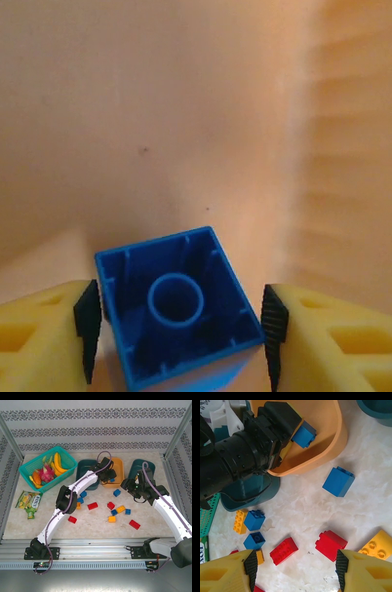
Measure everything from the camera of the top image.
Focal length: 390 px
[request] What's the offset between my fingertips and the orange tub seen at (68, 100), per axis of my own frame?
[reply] 3.3 centimetres left, 3.9 centimetres up and 3.9 centimetres forward
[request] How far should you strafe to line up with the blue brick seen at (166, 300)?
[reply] 0.4 centimetres left
